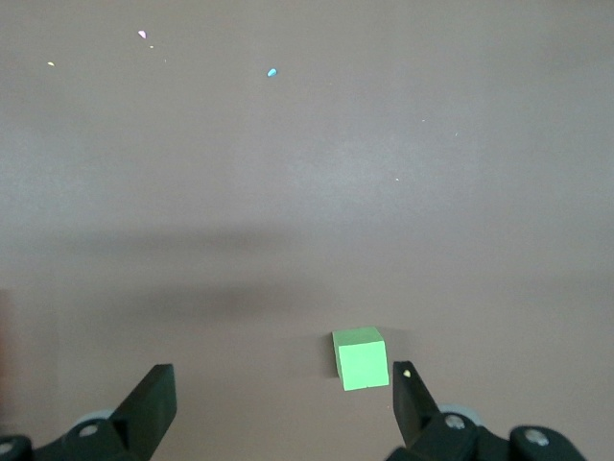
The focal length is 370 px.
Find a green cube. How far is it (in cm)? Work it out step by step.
Pixel: (359, 346)
Edge pixels: (357, 328), (364, 387)
Apparent size = sqrt((364 - 357)^2 + (387 - 328)^2) = 59 px
Actual size ≈ 7.6 cm
Distance = focal length * actual size / apparent size = 370 * 7.6 / 59 = 47.7 cm
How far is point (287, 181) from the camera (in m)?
0.505
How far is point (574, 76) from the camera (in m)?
0.507
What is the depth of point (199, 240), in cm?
50.8
